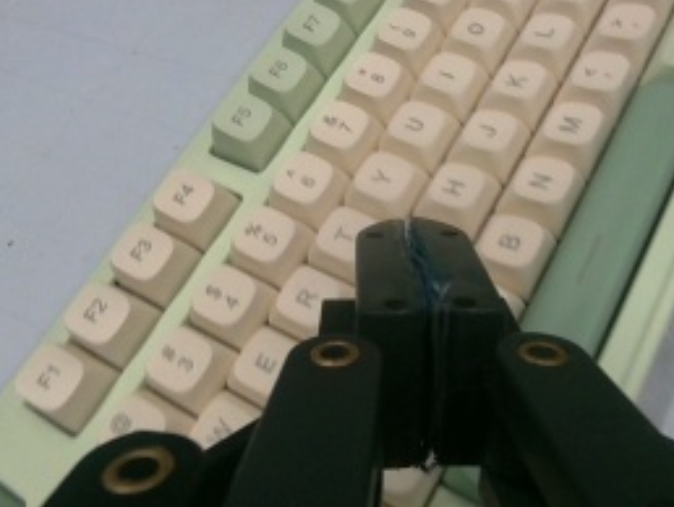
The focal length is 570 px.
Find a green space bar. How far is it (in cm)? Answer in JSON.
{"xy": [586, 278], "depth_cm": 12.8}
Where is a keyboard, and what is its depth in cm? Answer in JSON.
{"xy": [531, 116], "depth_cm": 15.2}
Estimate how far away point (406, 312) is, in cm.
8.2
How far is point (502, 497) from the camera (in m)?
0.080
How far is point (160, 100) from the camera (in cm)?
23.1
